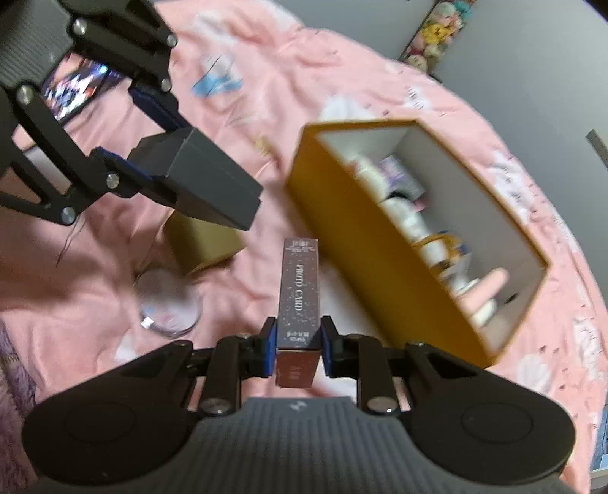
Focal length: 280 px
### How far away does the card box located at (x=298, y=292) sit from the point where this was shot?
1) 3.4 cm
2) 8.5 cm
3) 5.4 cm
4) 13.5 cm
4

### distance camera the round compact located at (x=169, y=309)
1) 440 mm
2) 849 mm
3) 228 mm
3

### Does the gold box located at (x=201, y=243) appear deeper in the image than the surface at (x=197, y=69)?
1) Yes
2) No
2

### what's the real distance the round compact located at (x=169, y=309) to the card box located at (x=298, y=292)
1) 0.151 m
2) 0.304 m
1

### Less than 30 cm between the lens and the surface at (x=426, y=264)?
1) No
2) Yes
2

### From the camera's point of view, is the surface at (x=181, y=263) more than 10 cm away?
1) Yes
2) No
1

